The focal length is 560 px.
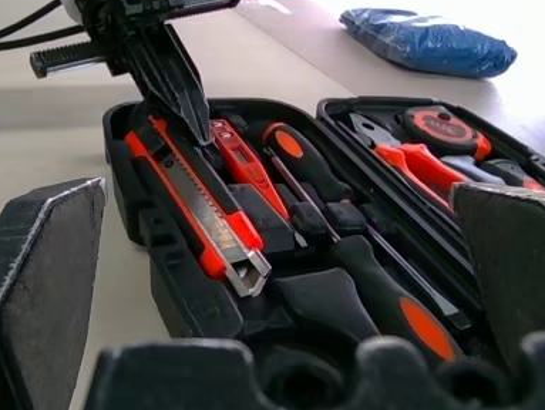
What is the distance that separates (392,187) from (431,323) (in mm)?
99

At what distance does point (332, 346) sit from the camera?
8.74 inches

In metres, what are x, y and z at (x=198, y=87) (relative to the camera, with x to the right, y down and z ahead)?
(-0.039, -0.062, 0.292)

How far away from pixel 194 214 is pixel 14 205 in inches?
6.97

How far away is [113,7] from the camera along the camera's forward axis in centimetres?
27.9

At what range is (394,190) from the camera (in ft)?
1.019

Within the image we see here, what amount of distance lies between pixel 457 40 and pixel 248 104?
339 mm

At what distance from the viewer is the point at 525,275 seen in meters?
0.081

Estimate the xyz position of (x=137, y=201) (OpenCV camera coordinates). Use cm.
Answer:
(-6.3, -0.2, 25.8)

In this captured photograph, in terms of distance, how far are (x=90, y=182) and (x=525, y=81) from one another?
0.678 meters

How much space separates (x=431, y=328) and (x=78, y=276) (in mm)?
177

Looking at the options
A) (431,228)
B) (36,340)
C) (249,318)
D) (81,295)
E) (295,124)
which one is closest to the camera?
(36,340)

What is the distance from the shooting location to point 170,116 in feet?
0.966

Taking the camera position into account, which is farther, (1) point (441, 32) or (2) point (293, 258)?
(1) point (441, 32)

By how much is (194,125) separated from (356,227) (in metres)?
0.096

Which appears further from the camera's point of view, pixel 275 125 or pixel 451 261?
pixel 275 125

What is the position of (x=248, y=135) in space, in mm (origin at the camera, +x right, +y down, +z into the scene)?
(-15, -43, 344)

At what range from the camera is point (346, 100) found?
16.28 inches

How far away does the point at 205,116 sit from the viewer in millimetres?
290

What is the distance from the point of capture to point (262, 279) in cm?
22.8

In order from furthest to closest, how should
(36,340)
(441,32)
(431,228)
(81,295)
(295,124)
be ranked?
(441,32) > (295,124) > (431,228) > (81,295) > (36,340)

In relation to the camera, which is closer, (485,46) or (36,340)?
(36,340)

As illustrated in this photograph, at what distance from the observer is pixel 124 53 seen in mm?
295
